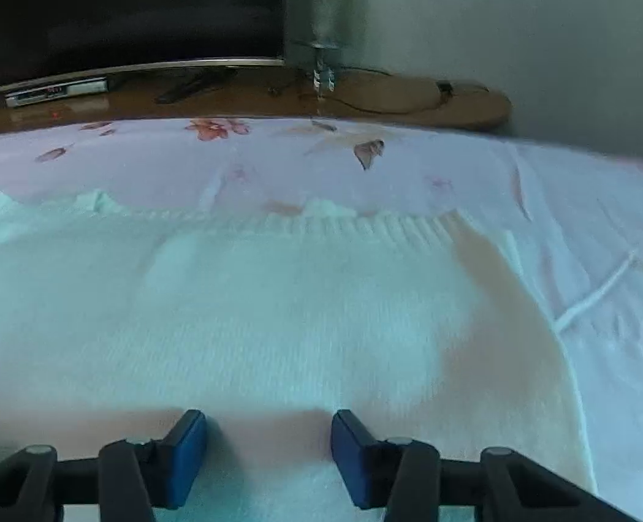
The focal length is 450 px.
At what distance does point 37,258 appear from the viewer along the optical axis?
0.228m

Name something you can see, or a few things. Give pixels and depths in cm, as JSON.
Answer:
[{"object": "sweater", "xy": [222, 318], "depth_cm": 19.8}]

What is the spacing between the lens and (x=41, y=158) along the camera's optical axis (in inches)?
15.07

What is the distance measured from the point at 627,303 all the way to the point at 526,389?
15.5cm

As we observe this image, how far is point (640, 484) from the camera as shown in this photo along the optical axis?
5.64 inches

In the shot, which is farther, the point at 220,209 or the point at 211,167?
the point at 211,167

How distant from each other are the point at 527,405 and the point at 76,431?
0.170m

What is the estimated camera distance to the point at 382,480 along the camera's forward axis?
0.313ft

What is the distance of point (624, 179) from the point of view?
0.422 metres

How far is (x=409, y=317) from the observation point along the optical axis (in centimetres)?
20.4

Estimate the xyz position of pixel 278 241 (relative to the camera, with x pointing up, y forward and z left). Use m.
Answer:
(0.010, 0.244, 0.023)

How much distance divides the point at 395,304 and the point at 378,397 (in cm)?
5.6

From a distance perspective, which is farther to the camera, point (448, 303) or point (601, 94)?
point (601, 94)

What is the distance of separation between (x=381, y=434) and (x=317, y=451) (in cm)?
2.4

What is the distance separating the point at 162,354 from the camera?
180mm

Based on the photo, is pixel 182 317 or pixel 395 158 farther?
pixel 395 158

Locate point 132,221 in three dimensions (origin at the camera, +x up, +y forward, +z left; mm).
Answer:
(26, 257, 113)

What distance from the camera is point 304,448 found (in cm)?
14.9
